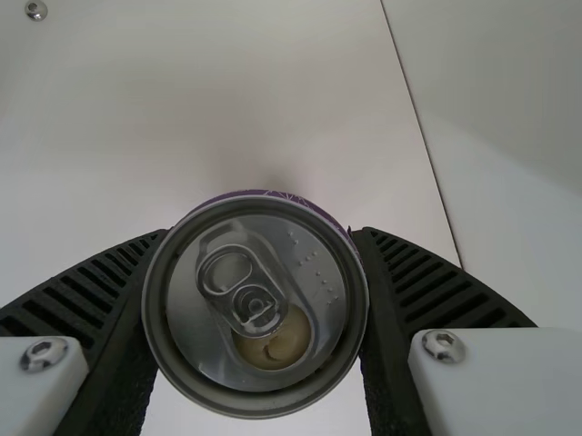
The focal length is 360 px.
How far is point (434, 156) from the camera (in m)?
0.22
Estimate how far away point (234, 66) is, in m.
0.22
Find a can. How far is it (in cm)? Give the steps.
Position in the image: (255, 302)
Edge pixels: (143, 304), (367, 304)
Span in the image = 367 - 143 = 224 px
Physical span: about 5.3 cm
Depth = focal length * physical span / span in the image = 360 * 5.3 / 224 = 8.5 cm
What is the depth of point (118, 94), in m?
0.21
